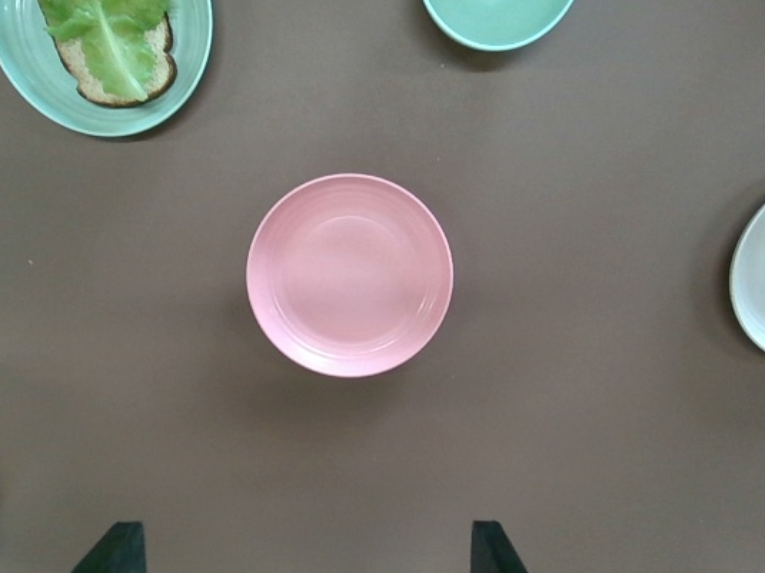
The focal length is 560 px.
will need to grip the pink plate at <349, 272>, how wide is it
1) 0.375 m 2) 0.714 m 3) 0.197 m 4) 0.103 m
3
